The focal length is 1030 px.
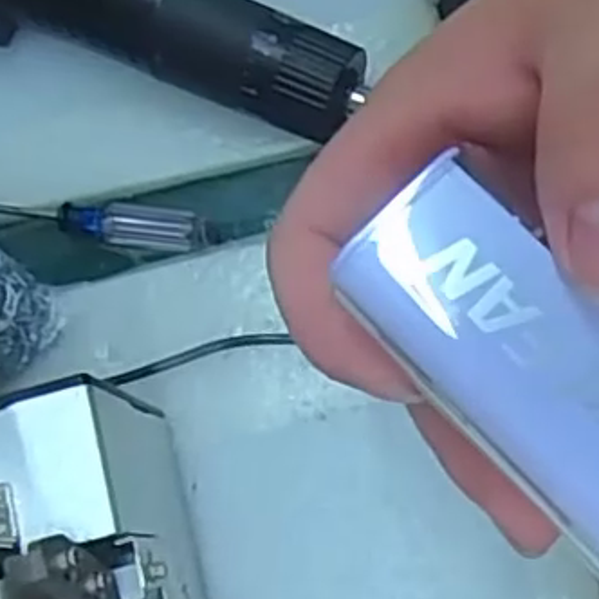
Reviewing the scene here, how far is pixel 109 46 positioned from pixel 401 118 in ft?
0.54

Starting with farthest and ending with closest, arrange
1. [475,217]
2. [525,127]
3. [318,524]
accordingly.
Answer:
[318,524], [525,127], [475,217]

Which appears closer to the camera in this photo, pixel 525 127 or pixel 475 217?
pixel 475 217

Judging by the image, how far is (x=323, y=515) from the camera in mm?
321

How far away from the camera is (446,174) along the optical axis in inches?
7.21

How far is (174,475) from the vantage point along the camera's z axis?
1.070 ft

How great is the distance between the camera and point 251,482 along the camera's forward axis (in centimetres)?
32.6

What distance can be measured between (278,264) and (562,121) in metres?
0.07

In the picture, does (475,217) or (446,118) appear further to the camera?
(446,118)

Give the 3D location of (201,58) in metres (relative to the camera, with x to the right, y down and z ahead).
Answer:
(-0.030, -0.076, 0.330)

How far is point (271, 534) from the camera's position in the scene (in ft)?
1.05

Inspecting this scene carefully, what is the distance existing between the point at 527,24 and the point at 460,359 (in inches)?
2.86

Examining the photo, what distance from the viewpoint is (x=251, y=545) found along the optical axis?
1.051ft

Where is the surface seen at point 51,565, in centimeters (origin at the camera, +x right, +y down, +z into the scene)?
(-5.6, 6.1, 24.1)

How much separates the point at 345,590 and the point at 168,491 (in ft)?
0.21

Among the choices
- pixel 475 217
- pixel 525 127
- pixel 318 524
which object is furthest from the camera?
pixel 318 524

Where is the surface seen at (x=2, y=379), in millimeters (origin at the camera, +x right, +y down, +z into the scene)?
(-93, 26, 335)

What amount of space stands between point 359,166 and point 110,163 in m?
0.17

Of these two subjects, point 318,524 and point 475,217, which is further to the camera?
point 318,524

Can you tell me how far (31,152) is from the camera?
37.1 centimetres

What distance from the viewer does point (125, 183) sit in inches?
14.41

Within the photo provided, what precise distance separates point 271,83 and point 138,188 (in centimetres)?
6.8

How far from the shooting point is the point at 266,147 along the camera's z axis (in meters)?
0.35
